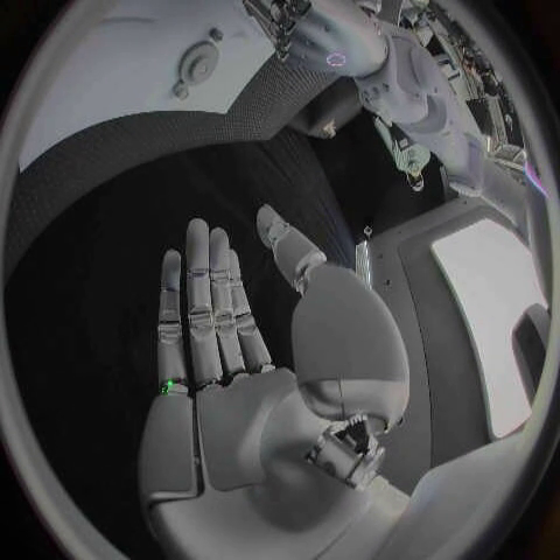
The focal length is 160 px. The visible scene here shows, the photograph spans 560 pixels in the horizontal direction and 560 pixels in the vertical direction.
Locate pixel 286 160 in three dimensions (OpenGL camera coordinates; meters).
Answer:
(0.087, 0.818, -1.213)

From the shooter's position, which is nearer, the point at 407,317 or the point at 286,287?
the point at 286,287

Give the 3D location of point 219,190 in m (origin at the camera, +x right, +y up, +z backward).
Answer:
(-0.265, 0.330, -0.665)

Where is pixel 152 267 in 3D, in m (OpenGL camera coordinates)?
(-0.381, 0.026, -0.392)

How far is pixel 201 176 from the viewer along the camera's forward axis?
59.7 cm

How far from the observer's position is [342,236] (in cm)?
197.6

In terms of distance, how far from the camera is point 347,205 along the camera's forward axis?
7.329ft

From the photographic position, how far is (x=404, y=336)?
117.5 centimetres

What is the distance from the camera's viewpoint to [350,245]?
222.6cm

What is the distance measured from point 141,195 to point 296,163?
135.2 cm

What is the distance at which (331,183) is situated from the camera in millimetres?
2120

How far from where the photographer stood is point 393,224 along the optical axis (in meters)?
2.030

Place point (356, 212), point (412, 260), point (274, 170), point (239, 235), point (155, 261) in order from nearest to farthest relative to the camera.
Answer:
point (155, 261) < point (239, 235) < point (274, 170) < point (412, 260) < point (356, 212)

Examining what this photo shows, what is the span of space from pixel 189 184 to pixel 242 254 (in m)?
0.340

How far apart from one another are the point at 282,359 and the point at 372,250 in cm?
216.3

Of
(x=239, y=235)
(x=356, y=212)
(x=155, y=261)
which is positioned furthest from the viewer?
(x=356, y=212)

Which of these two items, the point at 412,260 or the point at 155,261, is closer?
the point at 155,261

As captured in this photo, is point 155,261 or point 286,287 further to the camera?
point 286,287

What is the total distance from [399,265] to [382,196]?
86.8 centimetres

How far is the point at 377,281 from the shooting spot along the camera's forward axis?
1812mm

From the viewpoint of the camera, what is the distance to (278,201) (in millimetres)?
1006

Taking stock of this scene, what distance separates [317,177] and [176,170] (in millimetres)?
1645

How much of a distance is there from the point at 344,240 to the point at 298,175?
1.081 m
